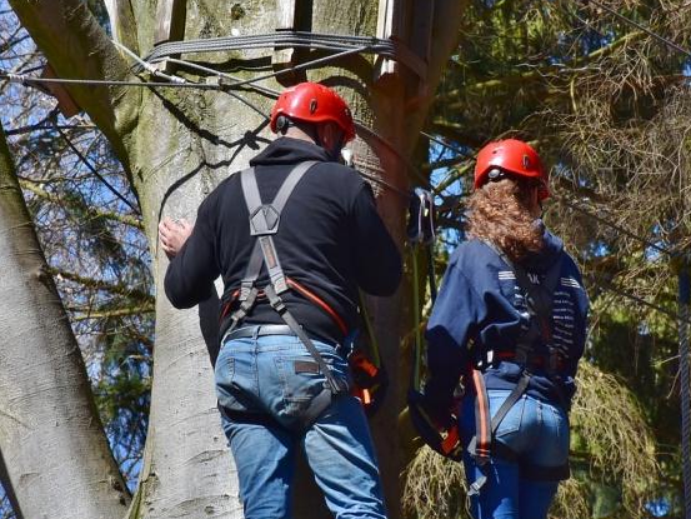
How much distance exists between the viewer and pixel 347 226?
26.7ft

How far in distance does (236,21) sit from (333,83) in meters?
0.39

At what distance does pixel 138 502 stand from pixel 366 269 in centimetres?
111

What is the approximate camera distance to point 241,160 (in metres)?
9.19

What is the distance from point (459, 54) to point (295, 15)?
9.36 metres

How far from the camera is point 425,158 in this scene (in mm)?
18587

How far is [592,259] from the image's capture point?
1643 centimetres

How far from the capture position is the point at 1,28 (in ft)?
71.0

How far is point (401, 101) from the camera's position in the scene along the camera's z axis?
9.76m

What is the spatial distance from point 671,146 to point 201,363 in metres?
6.96

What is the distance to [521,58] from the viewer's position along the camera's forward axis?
18.5 m

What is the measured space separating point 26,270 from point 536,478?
72.7 inches

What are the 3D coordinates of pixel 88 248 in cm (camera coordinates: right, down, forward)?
(-159, -7, 1884)

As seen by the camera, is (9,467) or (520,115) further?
(520,115)

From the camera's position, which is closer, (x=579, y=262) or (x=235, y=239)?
(x=235, y=239)

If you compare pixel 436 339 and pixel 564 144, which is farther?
pixel 564 144

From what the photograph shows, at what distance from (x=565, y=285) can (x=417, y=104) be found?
1001mm

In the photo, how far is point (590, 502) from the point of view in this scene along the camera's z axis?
1713 cm

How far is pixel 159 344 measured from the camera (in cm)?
922

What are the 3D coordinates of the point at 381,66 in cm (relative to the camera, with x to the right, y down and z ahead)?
(11, -60, 948)

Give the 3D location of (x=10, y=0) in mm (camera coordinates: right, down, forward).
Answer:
(-1049, -810, 9554)
